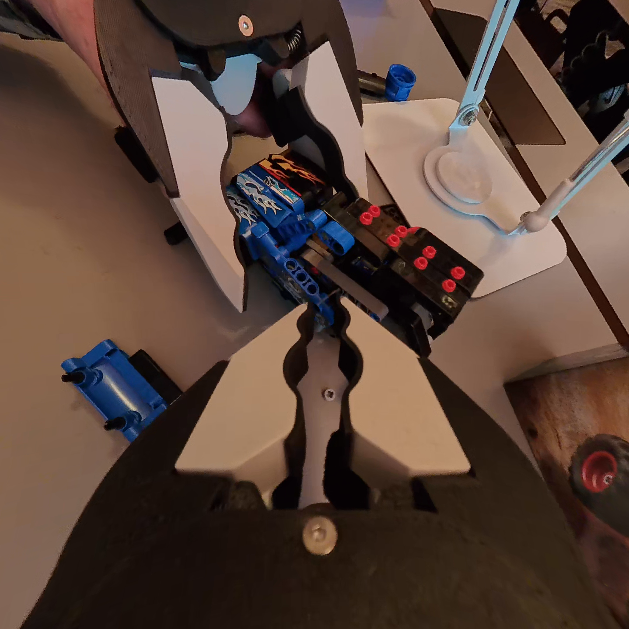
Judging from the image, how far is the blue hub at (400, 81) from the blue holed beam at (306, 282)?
11.5 inches
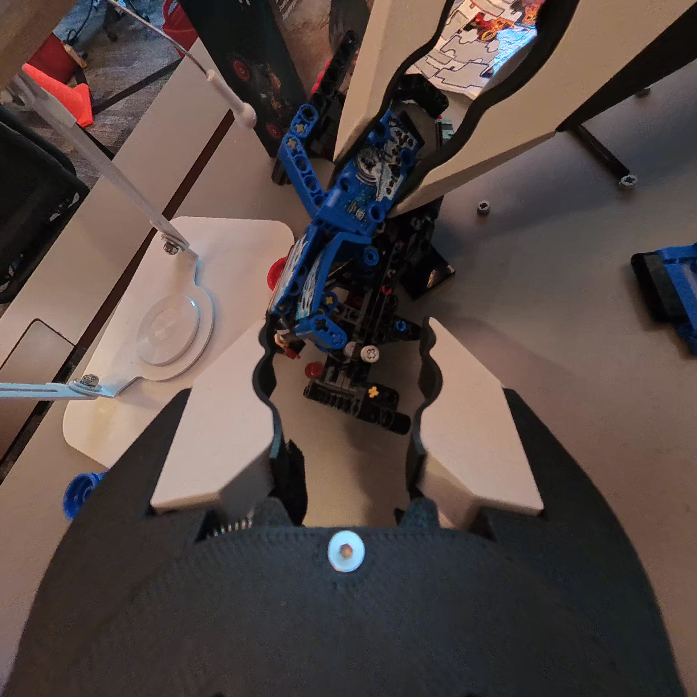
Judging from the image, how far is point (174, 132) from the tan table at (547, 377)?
18.3 inches
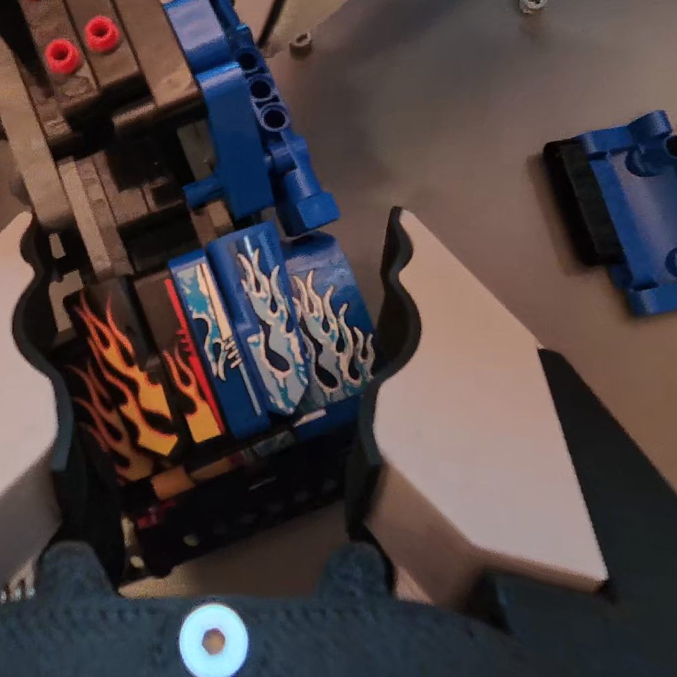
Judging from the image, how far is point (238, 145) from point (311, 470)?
3.2 inches
